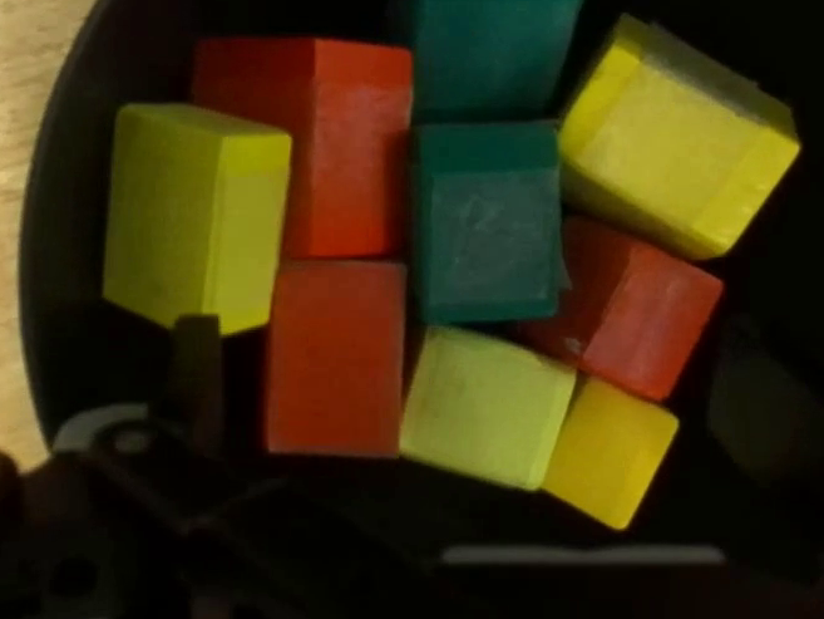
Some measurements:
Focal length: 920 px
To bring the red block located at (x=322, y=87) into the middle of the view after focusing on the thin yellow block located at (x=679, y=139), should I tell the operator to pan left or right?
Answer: Left.
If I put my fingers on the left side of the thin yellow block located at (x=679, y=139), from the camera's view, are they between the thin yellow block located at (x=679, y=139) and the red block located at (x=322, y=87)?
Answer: Yes.
